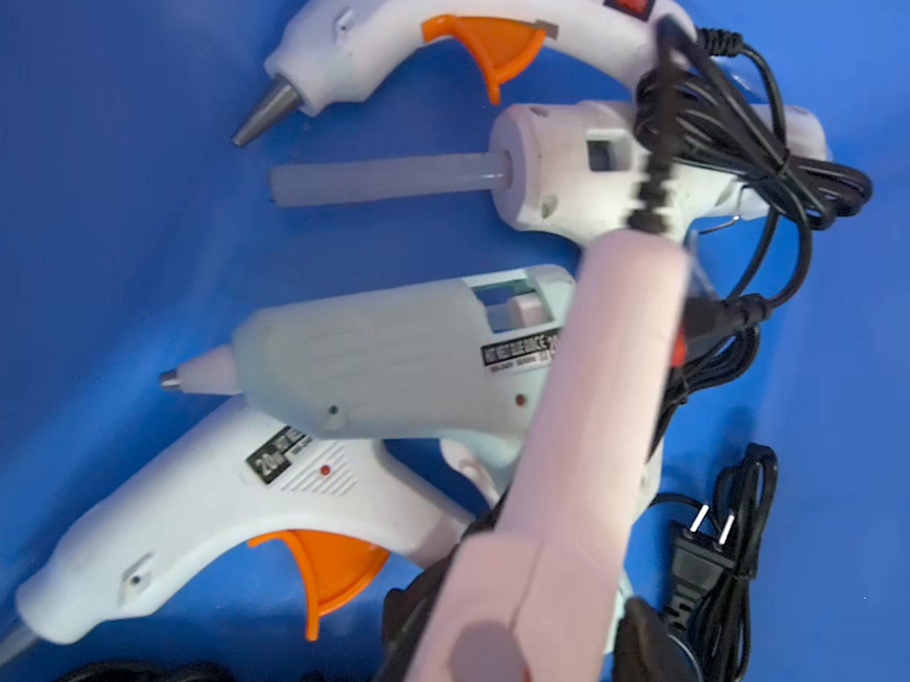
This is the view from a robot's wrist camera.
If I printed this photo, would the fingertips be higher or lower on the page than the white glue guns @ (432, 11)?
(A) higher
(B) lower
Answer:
(B)
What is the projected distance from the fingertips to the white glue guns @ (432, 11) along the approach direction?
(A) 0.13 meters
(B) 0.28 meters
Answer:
(A)
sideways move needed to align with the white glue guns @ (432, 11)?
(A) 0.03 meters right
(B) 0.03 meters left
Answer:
(B)
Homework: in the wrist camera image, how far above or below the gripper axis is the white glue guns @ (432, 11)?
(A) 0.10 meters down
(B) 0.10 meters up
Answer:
(B)
